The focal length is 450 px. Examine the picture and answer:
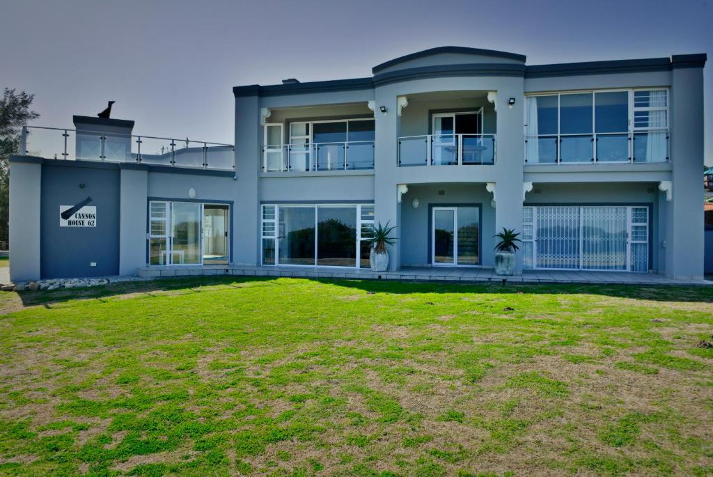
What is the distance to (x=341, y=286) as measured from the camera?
43.3ft

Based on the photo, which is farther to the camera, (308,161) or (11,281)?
(308,161)

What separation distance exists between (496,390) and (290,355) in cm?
289

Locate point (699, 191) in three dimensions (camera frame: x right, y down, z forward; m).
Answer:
(10.74, -1.46, 14.05)

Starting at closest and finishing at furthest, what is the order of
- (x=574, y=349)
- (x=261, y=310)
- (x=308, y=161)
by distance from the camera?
(x=574, y=349)
(x=261, y=310)
(x=308, y=161)

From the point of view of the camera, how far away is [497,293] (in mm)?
11398

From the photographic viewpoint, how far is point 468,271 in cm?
1562

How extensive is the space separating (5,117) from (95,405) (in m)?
40.9

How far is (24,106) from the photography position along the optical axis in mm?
36094

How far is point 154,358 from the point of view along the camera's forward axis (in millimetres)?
6371

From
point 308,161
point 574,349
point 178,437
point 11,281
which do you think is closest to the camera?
point 178,437

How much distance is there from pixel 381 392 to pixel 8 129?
4244 cm

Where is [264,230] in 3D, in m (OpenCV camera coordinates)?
(-3.67, -0.31, 17.98)

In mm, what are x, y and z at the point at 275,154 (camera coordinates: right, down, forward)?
(-3307, -3434, 18281)

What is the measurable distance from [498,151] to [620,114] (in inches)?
169

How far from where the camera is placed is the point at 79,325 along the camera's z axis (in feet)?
27.6

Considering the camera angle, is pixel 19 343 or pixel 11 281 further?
pixel 11 281

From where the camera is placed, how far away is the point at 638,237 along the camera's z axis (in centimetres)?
1573

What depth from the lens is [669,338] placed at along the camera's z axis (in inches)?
274

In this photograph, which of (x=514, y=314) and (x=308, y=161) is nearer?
(x=514, y=314)

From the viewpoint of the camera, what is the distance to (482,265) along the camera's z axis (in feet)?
55.2

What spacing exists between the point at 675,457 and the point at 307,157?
15.9 meters

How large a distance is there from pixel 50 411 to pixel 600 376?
613 cm
